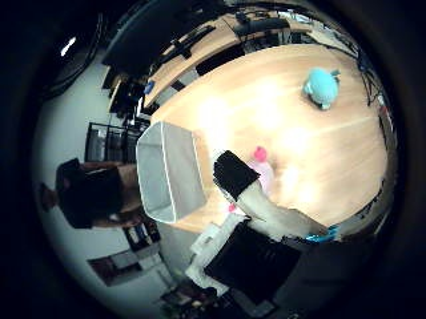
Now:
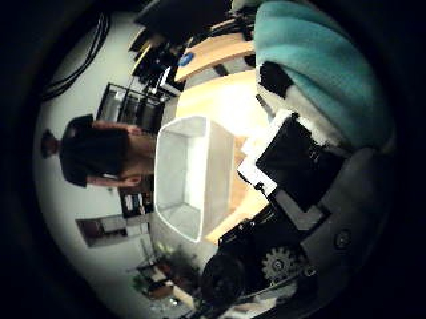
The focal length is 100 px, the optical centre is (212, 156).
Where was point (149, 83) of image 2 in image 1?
[127, 116]
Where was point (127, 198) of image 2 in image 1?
[130, 231]
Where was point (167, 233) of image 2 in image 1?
[179, 255]
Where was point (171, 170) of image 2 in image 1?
[152, 175]
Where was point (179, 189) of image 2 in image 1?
[163, 192]
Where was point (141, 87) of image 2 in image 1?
[120, 121]
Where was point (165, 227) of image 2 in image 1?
[176, 251]
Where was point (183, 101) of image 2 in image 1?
[154, 122]
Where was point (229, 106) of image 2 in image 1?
[185, 113]
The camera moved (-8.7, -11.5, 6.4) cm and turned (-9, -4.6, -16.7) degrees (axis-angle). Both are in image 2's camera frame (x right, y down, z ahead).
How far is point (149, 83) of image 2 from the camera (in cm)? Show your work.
In image 1: (127, 116)
Lens distortion: too large to triangulate
Estimated depth ≈ 170.2 cm
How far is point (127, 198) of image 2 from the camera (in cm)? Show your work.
In image 1: (130, 231)
Lens distortion: too large to triangulate
Estimated depth ≈ 153.6 cm
